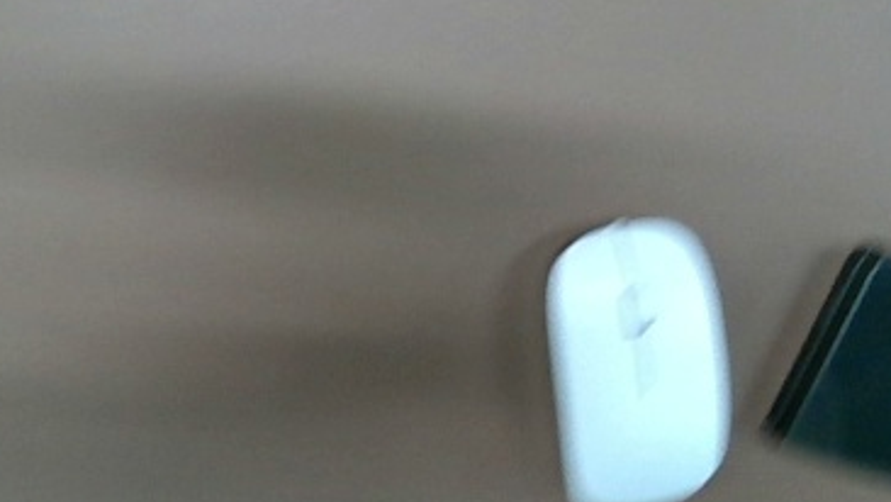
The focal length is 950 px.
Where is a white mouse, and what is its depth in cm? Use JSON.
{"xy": [636, 332], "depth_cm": 33.1}
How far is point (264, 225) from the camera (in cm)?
32.9
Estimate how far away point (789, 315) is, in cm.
35.3
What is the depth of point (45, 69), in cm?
31.1
